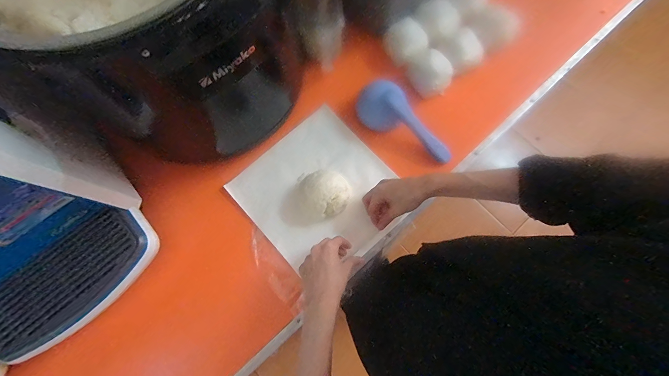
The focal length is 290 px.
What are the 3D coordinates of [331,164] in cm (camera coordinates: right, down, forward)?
(-0.6, -4.5, 56.2)

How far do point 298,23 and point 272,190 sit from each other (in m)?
0.31

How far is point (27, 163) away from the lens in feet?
1.02

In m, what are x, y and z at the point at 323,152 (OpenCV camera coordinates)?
(-0.021, -0.069, 0.566)

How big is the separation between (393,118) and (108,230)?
0.50 m

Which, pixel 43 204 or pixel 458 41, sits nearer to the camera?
pixel 43 204

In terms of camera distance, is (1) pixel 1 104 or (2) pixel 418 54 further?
(2) pixel 418 54

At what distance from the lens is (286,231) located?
528mm

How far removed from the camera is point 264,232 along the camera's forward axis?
1.723 feet

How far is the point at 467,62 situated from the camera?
57.2 cm

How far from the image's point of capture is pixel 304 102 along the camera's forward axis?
599 mm

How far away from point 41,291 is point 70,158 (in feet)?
0.71

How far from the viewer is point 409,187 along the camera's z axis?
1.474ft

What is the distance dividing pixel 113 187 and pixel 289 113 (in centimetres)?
32.3

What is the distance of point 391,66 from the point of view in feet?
1.93

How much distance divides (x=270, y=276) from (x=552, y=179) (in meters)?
0.44

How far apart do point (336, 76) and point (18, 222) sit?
0.54 meters

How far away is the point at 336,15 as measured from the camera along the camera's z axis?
1.772 feet

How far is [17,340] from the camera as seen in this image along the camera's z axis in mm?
426

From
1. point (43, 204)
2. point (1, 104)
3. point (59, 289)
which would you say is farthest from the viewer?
point (59, 289)

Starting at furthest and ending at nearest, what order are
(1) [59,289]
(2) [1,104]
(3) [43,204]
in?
(1) [59,289], (3) [43,204], (2) [1,104]

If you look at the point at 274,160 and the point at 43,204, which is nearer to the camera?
the point at 43,204

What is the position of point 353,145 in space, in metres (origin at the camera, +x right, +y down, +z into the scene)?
(0.036, -0.082, 0.561)
